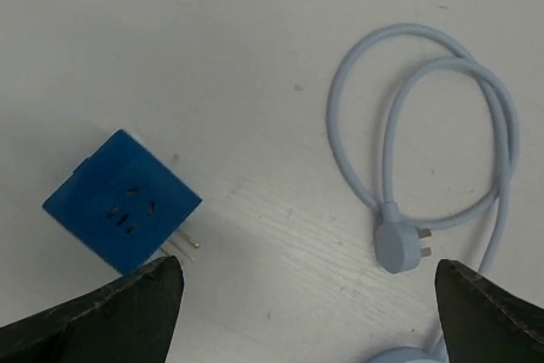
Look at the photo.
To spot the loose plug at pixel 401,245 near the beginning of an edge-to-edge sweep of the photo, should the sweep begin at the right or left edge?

right

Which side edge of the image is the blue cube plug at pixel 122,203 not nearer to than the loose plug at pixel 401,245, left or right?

right

